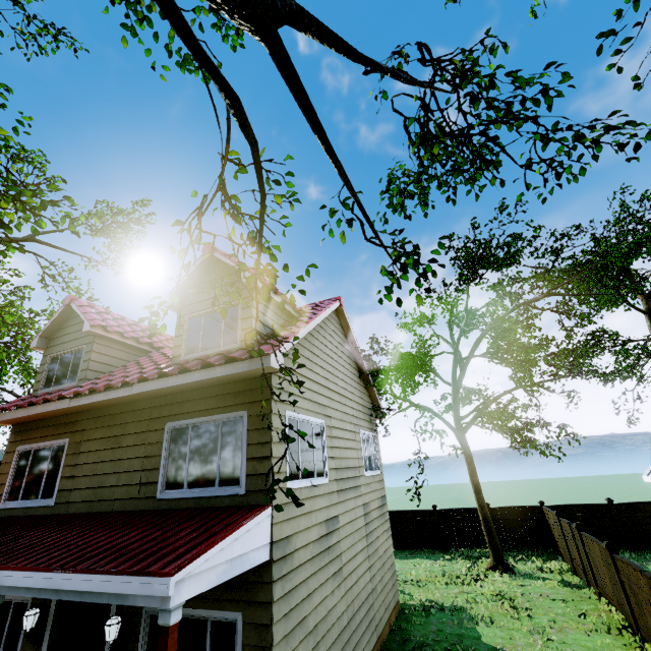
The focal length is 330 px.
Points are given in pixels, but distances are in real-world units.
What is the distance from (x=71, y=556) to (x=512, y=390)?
56.4 feet

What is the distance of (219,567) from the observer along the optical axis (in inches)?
160

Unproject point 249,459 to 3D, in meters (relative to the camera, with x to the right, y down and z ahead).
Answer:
(-1.34, 2.37, 5.77)

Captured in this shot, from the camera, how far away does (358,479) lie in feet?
31.3

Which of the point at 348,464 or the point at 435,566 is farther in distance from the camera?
the point at 435,566

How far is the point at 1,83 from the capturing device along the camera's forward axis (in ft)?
20.6

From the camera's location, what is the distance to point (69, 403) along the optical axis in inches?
293

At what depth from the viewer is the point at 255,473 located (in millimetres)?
5609

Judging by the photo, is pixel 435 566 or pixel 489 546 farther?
pixel 435 566

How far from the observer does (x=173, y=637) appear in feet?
11.3

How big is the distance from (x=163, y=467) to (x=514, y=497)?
147 ft

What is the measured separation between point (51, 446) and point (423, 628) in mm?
11098

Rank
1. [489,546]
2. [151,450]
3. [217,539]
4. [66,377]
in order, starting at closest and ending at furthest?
[217,539] < [151,450] < [66,377] < [489,546]

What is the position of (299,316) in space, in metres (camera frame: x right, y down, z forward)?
(-0.66, -0.22, 8.27)

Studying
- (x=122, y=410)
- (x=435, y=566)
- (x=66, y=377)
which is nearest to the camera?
(x=122, y=410)

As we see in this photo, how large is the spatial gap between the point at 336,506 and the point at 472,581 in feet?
28.0

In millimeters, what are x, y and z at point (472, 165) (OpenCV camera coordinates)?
(2464, -2686, 5457)

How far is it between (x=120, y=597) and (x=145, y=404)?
13.6ft

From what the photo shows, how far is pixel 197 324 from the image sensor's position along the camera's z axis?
7.49 meters

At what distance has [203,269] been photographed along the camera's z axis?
26.0ft

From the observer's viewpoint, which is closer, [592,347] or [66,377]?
[66,377]

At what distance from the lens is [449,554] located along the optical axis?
1620 centimetres

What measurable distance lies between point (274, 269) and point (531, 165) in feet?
13.9
